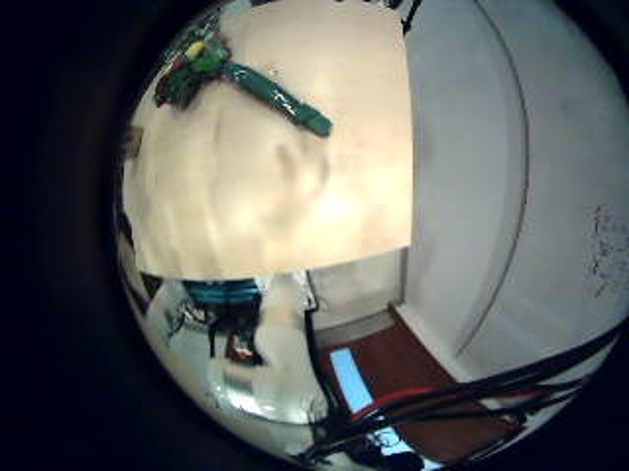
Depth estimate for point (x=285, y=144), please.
approx. 249 mm
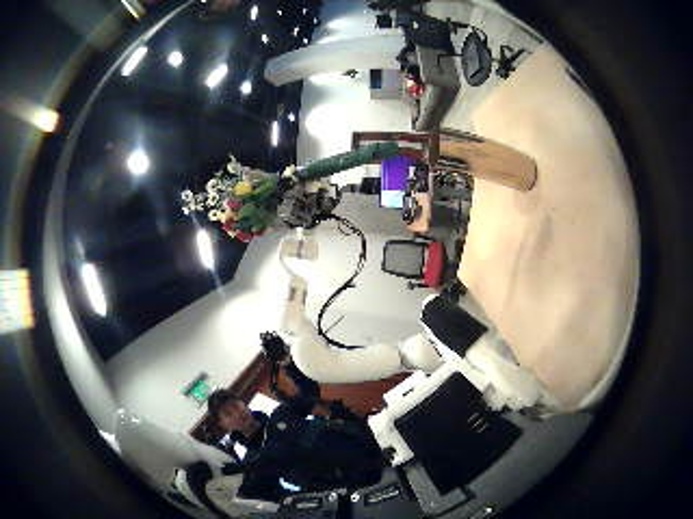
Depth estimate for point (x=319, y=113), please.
approx. 3605 mm
